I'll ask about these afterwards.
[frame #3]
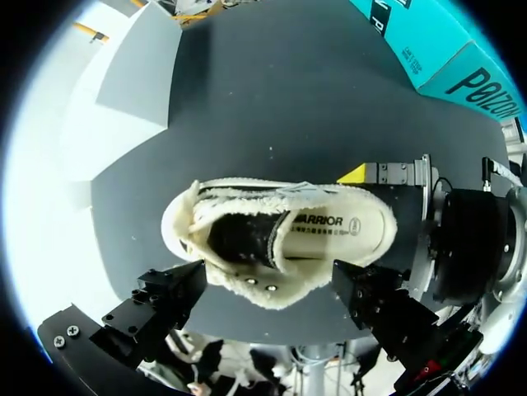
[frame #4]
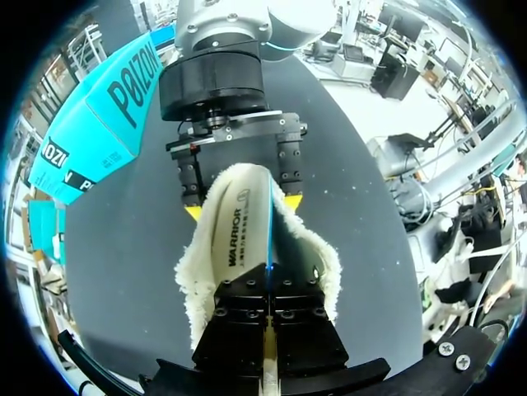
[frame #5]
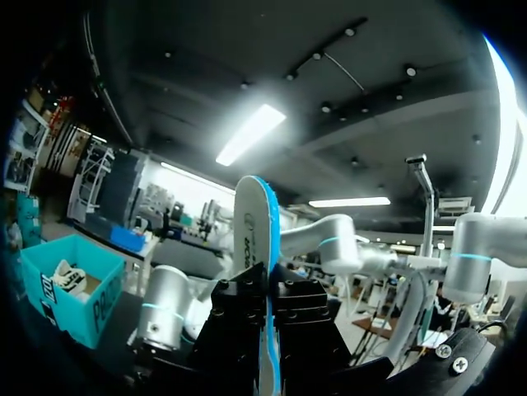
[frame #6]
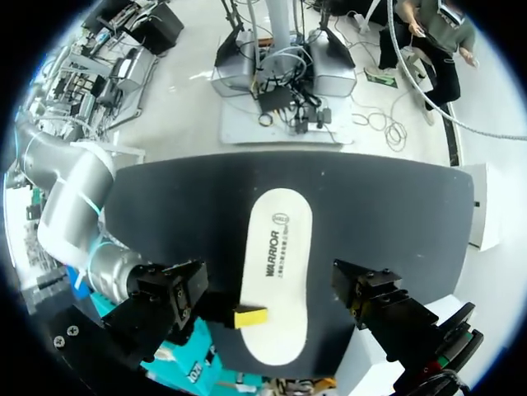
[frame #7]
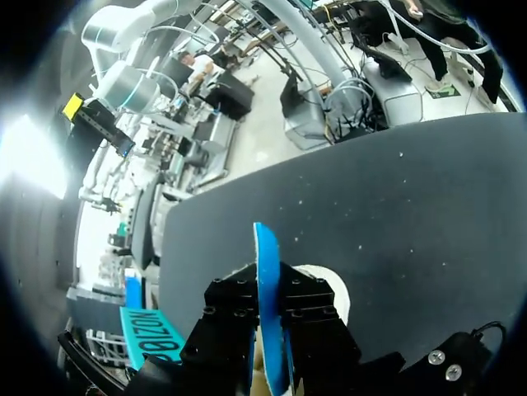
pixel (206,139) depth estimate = 1661 mm
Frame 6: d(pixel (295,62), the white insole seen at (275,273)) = 1013 mm
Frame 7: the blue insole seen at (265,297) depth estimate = 84 mm
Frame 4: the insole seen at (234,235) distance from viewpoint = 127 mm
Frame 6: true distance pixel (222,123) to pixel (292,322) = 1100 mm
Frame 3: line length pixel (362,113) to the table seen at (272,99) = 117 mm
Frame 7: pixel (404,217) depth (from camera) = 120 mm
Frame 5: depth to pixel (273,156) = 3481 mm
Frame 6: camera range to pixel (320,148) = 987 mm
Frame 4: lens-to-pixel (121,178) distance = 213 mm
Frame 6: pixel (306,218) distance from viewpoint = 177 mm
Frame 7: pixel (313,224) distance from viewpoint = 183 mm
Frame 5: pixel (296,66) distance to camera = 1509 mm
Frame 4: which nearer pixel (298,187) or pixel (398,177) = pixel (298,187)
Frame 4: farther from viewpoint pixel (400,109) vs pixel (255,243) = pixel (400,109)
